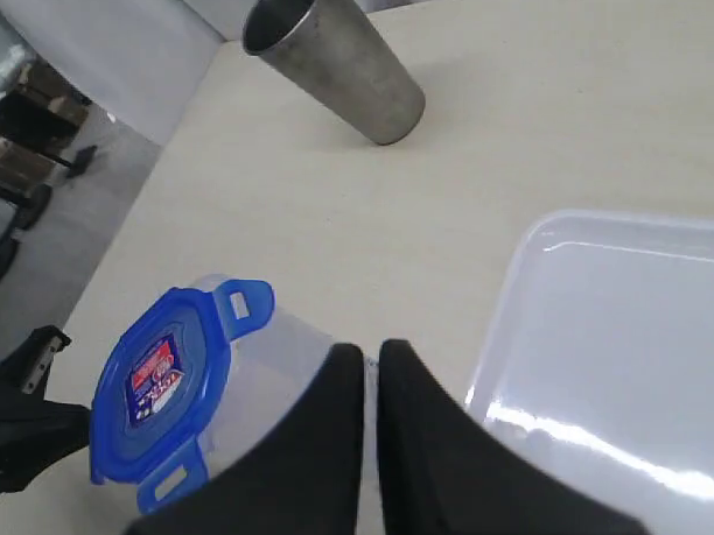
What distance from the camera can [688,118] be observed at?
0.35m

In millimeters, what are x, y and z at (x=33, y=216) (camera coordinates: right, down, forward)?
(-1903, -303, 3378)

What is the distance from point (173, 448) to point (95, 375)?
0.48 metres

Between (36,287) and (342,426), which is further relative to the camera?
(36,287)

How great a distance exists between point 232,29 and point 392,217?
48.9cm

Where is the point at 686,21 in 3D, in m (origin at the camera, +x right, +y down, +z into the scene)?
(0.216, -0.162, 0.378)

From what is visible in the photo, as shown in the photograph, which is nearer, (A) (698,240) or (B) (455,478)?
(B) (455,478)

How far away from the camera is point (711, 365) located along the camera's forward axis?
0.954 ft

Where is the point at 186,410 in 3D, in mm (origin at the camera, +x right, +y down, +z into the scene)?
(-70, 59, 239)

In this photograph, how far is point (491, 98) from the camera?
46.0 centimetres

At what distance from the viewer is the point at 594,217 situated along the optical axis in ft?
1.15

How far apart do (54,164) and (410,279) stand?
11.837ft

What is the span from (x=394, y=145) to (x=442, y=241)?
124 mm

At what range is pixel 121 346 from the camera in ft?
0.96

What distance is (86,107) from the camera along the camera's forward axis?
368.8cm

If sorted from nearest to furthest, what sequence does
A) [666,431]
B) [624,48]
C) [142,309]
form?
[666,431]
[624,48]
[142,309]

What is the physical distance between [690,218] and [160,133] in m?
0.70

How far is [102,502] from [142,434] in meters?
0.37

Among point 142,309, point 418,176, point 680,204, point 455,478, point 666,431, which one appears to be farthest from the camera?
point 142,309

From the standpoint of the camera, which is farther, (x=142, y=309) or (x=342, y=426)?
(x=142, y=309)

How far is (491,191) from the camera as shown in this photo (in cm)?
42.0

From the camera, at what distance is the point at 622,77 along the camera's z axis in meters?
0.39

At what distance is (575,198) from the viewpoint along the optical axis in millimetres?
376
